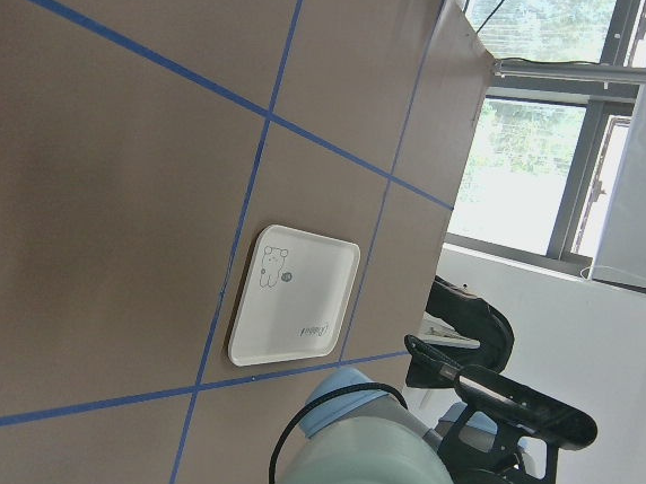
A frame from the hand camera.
Compute the depth of the point at <80, 128> in camera coordinates. A rough figure will do. Answer: Approx. 0.5 meters
distance camera the point at <512, 73>
A rough figure will do. Answer: Approx. 1.4 meters
Please report the distance between the lens and the point at <446, 323>. A rough figure will do. Answer: Approx. 2.1 meters
Estimate the camera's range to the point at <555, 226>. A rough figure will do. Answer: Approx. 2.5 meters
So how far away from us is the point at <85, 374> in this picture? A rough figure will do. Answer: Approx. 0.6 meters
